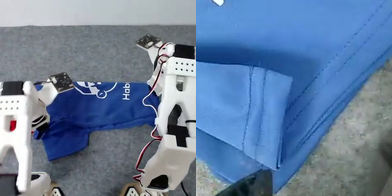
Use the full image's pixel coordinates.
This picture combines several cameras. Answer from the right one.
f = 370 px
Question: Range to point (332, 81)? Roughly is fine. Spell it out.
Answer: Nineteen centimetres.

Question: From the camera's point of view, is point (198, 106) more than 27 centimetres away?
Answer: No.

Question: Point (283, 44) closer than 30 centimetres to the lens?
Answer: Yes.

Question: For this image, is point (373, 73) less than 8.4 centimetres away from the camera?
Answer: No.

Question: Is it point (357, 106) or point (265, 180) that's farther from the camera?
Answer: Point (357, 106).

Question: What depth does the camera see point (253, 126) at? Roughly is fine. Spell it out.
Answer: Eighteen centimetres.

